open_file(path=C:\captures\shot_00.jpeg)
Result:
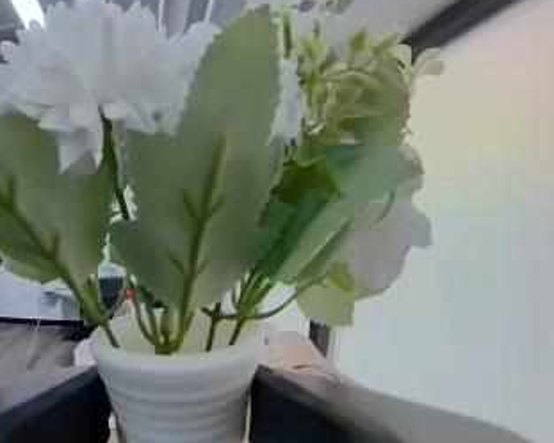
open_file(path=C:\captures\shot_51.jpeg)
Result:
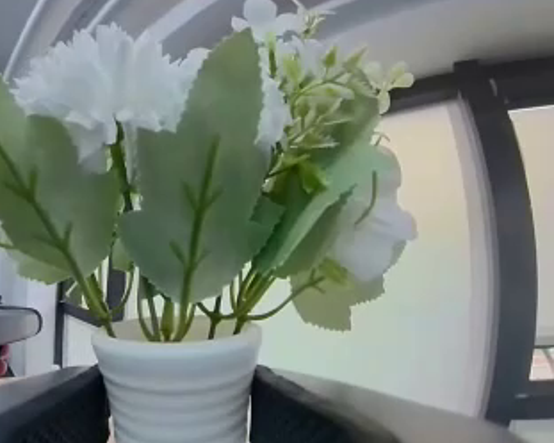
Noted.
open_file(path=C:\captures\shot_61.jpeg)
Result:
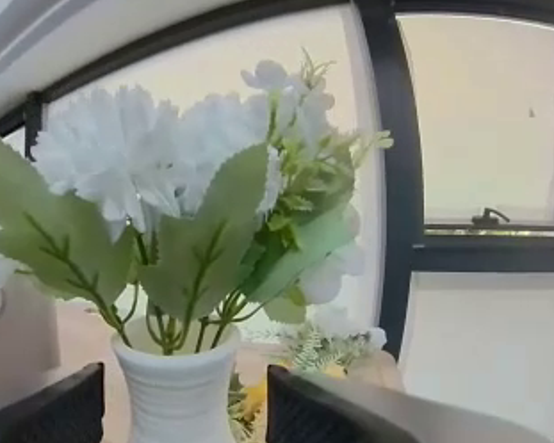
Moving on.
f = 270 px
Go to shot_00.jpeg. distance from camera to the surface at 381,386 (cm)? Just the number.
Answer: 100.7
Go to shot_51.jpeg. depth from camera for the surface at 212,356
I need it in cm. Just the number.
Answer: 6.6
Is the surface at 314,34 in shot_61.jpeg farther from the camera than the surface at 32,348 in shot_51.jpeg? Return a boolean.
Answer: false
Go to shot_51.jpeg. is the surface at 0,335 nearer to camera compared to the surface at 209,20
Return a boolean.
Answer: true
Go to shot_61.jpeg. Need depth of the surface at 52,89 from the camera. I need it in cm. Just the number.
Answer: 100.4
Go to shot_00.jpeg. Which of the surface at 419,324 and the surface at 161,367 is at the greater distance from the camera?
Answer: surface at 419,324
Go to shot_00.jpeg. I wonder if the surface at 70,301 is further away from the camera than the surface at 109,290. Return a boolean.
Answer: true
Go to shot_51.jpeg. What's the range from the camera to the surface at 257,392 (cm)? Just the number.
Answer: 8.4
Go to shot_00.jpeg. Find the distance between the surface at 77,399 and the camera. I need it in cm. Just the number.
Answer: 5.4
